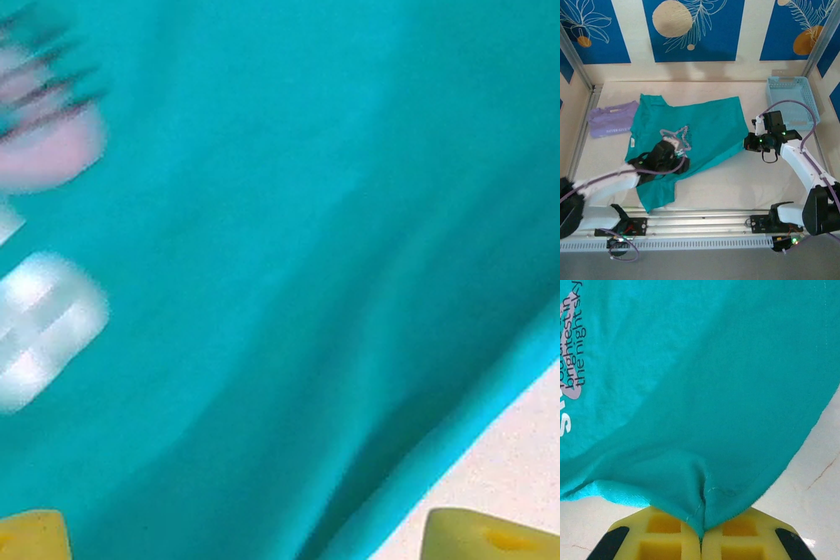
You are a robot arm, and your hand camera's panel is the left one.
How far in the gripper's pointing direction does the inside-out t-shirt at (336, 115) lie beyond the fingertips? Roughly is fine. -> I'd say 14cm.
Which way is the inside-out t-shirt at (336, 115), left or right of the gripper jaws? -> Going by the photo, right.
